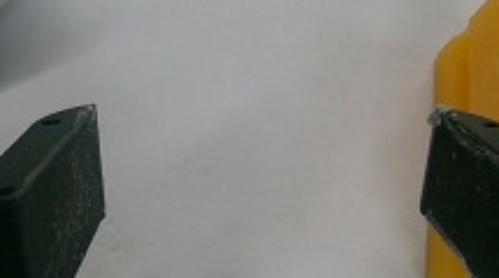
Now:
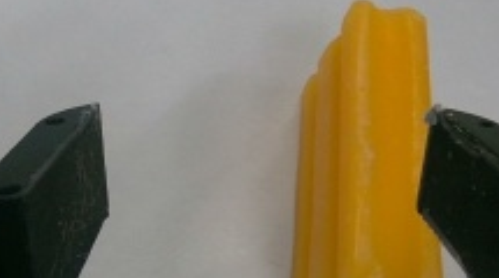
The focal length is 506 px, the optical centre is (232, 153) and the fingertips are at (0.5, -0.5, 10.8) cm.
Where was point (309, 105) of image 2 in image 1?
[455, 66]
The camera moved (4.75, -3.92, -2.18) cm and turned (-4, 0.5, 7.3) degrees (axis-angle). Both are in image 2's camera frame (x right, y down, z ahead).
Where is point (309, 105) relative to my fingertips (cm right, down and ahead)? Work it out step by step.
In image 1: (455, 66)
Lens distortion: small
Corrected for the turn = (455, 66) rotated by (4, -0.5, -7.3) degrees = (438, 2)
Disparity in x = 438 - 309 = 129 px
Pixels from centre = 438 - 232 = 206 px
Depth = (focal length · move right - pixels from centre · move ahead) / disparity = (506 · 4.75 - 206 · (-2.18)) / 129 = (2403.5 - (-449.08)) / 129 = 2852.58 / 129 = 22.1 cm
Right of the camera = (x - centre x) · depth / focal length = (309 - 232) · 22.1 / 506 = 3.4 cm
Down from the camera = (y - centre y) · depth / focal length = (105 - 153) · 22.1 / 506 = -2.1 cm
From the fingertips = (right, down, depth) - fingertips = (3.4, -2.1, 22.1) - (0.5, -0.5, 10.8) = (2.9, -1.6, 11.3) cm
If I closed now, would that point be between the fingertips? no
